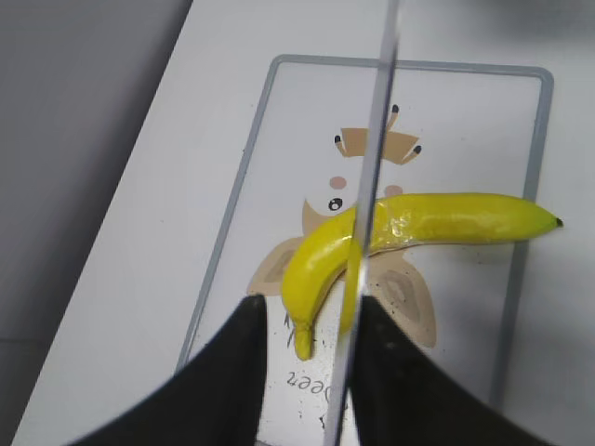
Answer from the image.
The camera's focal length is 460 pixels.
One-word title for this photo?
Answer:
Banana
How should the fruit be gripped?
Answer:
Gently, around its middle
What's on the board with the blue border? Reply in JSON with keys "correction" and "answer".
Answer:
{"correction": "The border is grey, not blue", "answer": "a banana"}
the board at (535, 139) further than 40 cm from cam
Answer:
No
